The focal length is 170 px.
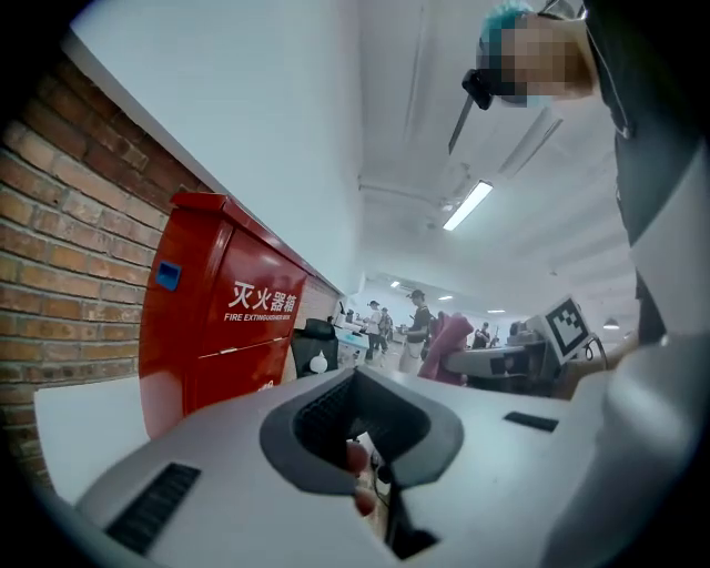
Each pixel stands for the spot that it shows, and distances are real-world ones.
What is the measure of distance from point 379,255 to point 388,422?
410.4cm

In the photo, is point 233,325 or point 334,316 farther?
point 334,316

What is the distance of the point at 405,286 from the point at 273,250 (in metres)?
4.273

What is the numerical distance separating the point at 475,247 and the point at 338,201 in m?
3.239

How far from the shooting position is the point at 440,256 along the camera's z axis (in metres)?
3.542

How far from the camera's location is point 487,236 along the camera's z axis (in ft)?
9.169

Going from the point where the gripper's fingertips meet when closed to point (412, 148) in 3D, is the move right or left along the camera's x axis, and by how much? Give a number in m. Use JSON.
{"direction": "right", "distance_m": 0.685}

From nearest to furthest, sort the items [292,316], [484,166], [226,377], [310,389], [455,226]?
1. [310,389]
2. [226,377]
3. [292,316]
4. [484,166]
5. [455,226]

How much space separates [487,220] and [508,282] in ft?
7.021

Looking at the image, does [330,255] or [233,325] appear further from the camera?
[330,255]

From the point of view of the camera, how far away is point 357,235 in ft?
10.206

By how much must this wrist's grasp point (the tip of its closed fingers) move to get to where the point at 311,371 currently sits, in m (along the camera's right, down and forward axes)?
(-0.373, 0.652, 1.139)

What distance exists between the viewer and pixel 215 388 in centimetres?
20.7

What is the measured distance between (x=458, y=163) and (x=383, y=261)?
8.965ft

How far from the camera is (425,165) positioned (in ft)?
6.143

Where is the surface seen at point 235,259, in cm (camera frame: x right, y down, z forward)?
(-18.0, -3.8, 21.8)

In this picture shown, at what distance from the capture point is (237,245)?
0.216 metres

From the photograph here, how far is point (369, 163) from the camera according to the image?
6.761ft

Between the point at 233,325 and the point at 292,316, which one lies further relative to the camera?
the point at 292,316

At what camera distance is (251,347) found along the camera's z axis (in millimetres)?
296

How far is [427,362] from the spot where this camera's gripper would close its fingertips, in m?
0.117

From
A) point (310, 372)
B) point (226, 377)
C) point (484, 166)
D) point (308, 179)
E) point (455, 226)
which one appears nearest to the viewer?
point (226, 377)

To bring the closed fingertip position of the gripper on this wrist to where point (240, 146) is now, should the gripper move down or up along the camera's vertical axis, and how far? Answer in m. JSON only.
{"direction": "up", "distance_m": 0.496}

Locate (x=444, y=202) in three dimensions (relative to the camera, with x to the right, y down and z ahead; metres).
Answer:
(1.365, -1.273, 2.273)

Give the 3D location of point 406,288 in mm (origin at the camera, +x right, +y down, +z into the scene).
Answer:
(1344, 122, 4357)

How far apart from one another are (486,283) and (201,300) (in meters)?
4.895

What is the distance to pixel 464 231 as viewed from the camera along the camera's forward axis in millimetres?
2872
